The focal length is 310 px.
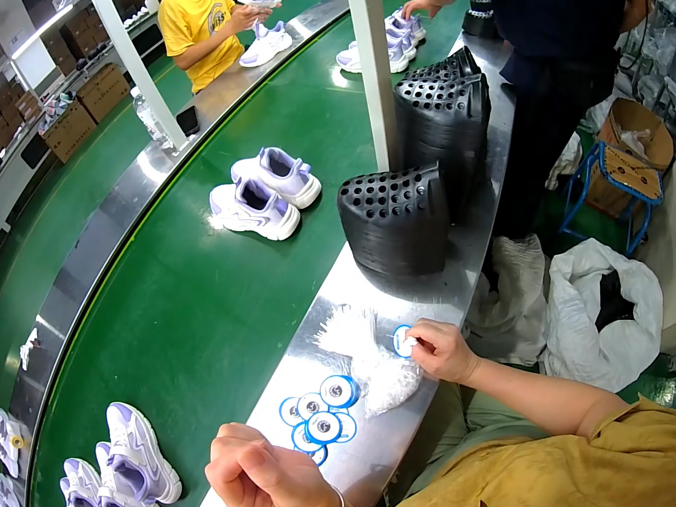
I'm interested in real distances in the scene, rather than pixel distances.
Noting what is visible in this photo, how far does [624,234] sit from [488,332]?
96.3 cm

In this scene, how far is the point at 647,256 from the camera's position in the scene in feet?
2.965

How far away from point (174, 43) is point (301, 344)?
119.5cm

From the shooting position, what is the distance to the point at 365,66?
311 mm

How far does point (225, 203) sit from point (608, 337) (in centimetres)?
124.2

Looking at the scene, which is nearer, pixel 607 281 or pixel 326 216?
pixel 326 216

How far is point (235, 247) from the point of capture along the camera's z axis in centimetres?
63.6

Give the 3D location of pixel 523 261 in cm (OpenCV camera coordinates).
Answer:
(64.4, 4.1, 95.8)

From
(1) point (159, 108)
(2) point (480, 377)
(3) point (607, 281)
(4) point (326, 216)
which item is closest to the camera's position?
(2) point (480, 377)

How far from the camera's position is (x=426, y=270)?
48.8 cm

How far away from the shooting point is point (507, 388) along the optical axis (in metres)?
0.347

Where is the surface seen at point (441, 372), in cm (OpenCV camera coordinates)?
(13.5, 16.2, 38.0)

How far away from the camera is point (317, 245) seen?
0.583m

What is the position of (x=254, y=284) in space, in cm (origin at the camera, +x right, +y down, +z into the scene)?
(-16.1, 6.2, 58.7)

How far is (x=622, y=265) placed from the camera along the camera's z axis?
0.783 meters

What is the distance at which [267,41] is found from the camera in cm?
91.5

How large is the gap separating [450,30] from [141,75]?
1.019 m

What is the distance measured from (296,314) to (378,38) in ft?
1.445

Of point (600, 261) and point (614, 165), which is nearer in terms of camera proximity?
point (614, 165)

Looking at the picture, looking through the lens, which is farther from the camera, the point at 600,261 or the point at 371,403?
the point at 600,261

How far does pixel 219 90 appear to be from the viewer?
3.305 ft

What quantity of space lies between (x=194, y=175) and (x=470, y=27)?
1037 mm

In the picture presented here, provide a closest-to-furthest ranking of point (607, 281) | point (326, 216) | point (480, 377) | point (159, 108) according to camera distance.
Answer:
point (480, 377)
point (326, 216)
point (159, 108)
point (607, 281)
